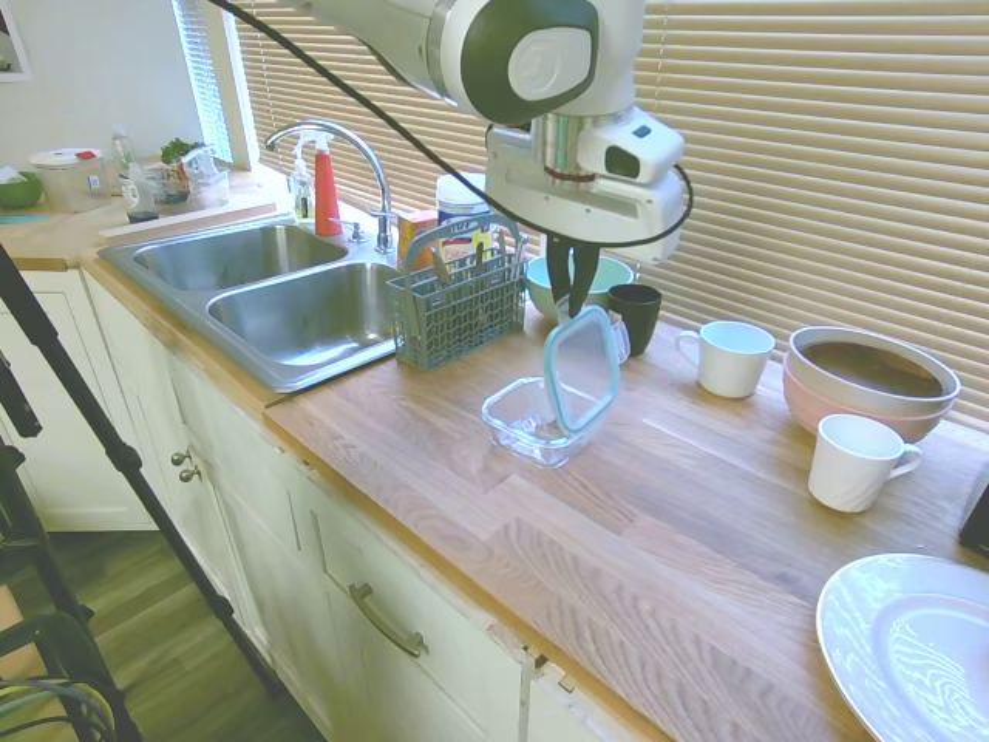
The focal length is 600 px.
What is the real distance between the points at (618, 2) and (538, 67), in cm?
8.5
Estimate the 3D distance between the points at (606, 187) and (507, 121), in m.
0.126
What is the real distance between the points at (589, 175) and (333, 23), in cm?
23.4
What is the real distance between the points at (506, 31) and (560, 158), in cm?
13.5
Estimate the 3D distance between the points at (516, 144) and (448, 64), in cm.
15.8
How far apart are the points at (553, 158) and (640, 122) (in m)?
0.077
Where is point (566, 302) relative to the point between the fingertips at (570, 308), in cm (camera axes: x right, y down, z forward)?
-0.6, -0.6, -0.9
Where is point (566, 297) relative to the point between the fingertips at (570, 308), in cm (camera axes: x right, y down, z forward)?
-0.7, -1.0, -1.3
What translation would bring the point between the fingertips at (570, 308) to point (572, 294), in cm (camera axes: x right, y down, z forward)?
-0.2, -1.2, -2.8
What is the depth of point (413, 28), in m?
0.438
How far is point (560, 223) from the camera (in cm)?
57.6
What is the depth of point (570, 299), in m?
0.632
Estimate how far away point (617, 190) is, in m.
0.516
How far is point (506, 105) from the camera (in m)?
0.416
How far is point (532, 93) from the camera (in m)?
0.415
